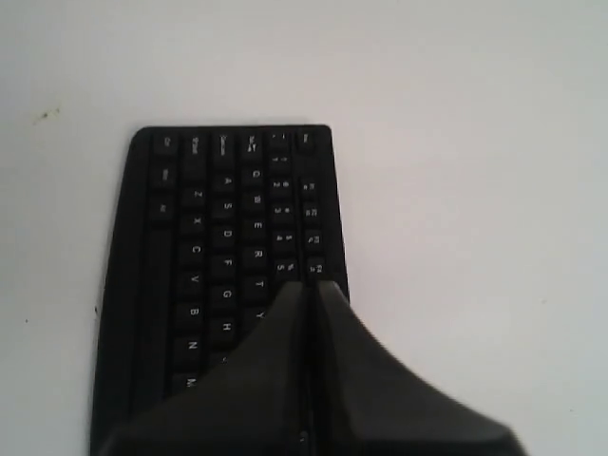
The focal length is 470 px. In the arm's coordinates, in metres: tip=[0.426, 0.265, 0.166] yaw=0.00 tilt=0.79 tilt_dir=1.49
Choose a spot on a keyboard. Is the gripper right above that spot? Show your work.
Keyboard: pixel (229, 209)
Going straight down, the gripper lands at: (271, 388)
Offset right in the picture ≈ -0.033 m
Offset up in the picture ≈ 0.105 m
Picture right, in the arm's axes = (cos(yaw), sin(yaw)) = (cos(0.00), sin(0.00)) = (1.000, 0.000)
Picture up, in the arm's axes = (-sin(yaw), cos(yaw)) = (0.000, 1.000)
Move = offset right × picture right + offset up × picture up = -0.033 × (1.000, 0.000) + 0.105 × (0.000, 1.000) = (-0.033, 0.105) m
New position = tip + move = (0.426, 0.265) + (-0.033, 0.105) = (0.393, 0.370) m
Length of the move = √((-0.033)² + 0.105²) = 0.110 m
Lined up (within 0.02 m)? 0.110 ≥ 0.02, so no
